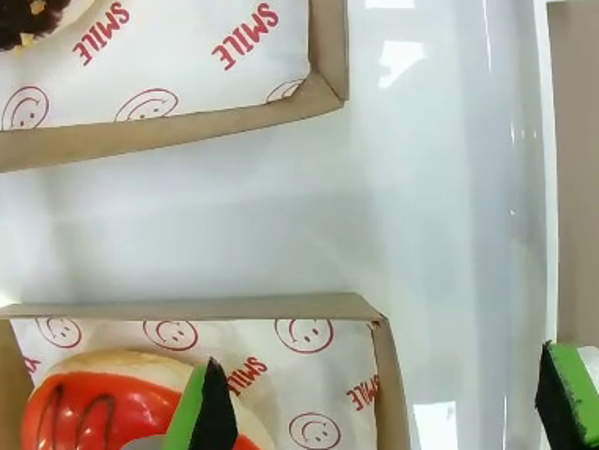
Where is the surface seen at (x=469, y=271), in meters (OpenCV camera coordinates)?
(0.048, 0.013, 0.157)

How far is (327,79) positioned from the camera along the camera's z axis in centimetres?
13.2

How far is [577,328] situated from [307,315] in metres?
0.089

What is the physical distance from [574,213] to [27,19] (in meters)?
0.161

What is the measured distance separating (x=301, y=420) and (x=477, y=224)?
0.281ft

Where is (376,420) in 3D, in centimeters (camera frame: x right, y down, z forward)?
(2.4, 6.4, 17.8)

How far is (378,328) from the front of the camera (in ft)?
0.540

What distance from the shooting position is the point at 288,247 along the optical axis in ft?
0.534

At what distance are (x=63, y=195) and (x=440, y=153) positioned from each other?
113 mm

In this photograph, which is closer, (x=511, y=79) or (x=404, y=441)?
(x=511, y=79)

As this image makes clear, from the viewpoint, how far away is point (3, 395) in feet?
0.574

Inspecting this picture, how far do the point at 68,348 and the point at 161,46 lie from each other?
0.339 feet

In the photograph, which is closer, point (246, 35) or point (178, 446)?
point (178, 446)

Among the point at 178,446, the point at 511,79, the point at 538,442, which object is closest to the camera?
the point at 178,446

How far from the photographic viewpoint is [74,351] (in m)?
0.178

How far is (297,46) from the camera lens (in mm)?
141

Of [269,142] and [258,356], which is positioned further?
[258,356]

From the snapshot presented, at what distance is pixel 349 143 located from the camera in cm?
15.1

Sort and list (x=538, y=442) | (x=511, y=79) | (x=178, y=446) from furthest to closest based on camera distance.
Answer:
(x=538, y=442), (x=511, y=79), (x=178, y=446)

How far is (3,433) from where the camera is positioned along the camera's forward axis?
0.174 m

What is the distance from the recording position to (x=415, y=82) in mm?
142

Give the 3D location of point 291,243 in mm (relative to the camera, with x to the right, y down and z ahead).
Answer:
(-2, 5, 162)

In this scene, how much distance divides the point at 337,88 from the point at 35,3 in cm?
7.7
